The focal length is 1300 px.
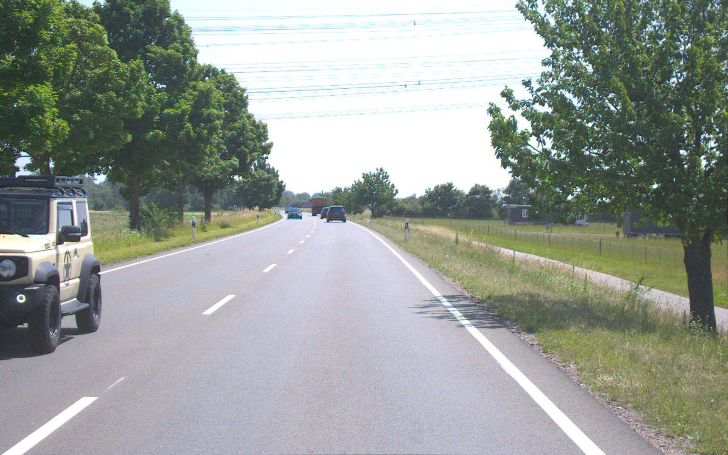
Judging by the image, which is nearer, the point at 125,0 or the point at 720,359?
the point at 720,359

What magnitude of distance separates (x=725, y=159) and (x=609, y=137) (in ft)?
5.91

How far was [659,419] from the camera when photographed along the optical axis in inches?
373

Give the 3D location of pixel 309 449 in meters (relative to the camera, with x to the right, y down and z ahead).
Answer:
(-0.33, 1.41, 8.16)

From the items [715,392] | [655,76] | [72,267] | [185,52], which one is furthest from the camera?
[185,52]

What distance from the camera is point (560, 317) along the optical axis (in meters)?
18.0

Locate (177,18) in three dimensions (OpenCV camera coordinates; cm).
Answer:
(-841, -925, 5932)

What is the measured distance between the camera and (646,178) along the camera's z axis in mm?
20232

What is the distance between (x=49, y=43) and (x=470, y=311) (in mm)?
12947

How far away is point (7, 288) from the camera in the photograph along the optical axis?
47.0ft

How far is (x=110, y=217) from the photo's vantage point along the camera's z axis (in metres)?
16.4

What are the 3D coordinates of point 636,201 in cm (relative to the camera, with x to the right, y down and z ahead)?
(479, -36, 2264)

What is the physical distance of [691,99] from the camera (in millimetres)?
18933

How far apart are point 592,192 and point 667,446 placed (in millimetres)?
14272

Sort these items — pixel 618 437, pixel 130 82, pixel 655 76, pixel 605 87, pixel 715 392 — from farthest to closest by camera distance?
pixel 130 82
pixel 605 87
pixel 655 76
pixel 715 392
pixel 618 437

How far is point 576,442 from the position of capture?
27.5 feet

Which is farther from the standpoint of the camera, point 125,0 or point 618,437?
point 125,0

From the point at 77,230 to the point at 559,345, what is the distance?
5.75m

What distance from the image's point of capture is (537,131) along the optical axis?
22.6 metres

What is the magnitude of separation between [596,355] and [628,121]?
547 centimetres

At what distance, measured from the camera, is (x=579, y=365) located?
1275 cm

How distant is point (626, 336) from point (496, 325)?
1809 millimetres

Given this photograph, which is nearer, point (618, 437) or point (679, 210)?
point (618, 437)
